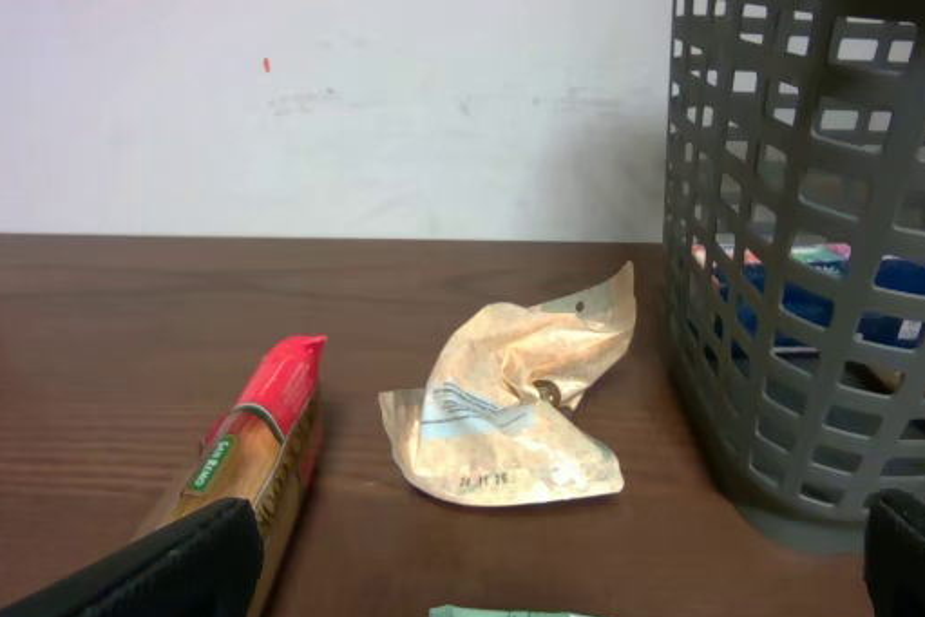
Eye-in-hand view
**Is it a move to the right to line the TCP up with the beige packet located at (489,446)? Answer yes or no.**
no

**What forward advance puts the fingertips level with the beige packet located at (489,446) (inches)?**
Around 6.8 in to go.

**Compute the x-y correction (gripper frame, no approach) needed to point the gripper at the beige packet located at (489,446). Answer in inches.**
Shift 0.9 in to the left and 4.5 in down.

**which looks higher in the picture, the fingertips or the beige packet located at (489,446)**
In the picture, the beige packet located at (489,446) appears higher than the fingertips.

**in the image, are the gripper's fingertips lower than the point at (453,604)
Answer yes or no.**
No.

